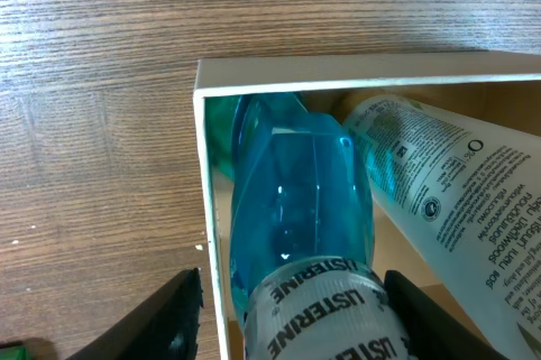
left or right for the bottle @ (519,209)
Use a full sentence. Relative to the end effector, the bottle @ (519,209) falls on the right.
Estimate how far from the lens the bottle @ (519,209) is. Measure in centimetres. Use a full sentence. The image puts the bottle @ (519,209) at a depth of 10.0 cm.
